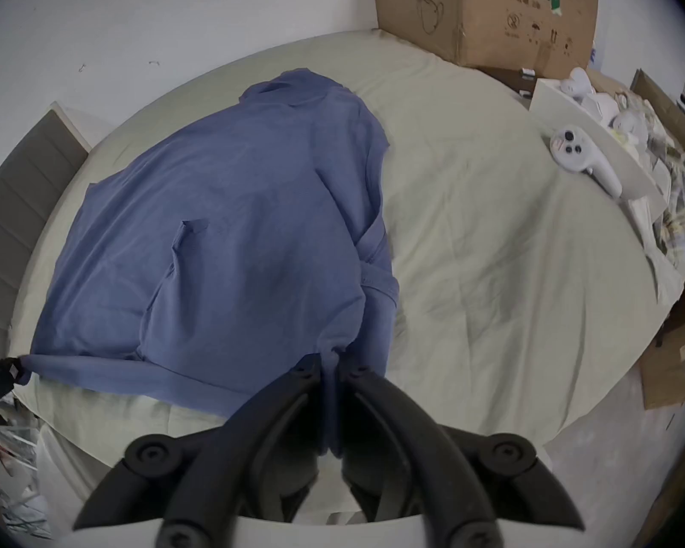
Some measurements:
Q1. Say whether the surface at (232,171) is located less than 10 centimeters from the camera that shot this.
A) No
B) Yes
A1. A

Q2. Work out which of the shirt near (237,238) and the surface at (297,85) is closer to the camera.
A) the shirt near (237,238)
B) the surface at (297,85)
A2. A

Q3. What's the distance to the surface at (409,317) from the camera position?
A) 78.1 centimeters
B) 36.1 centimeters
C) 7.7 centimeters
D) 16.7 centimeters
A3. D

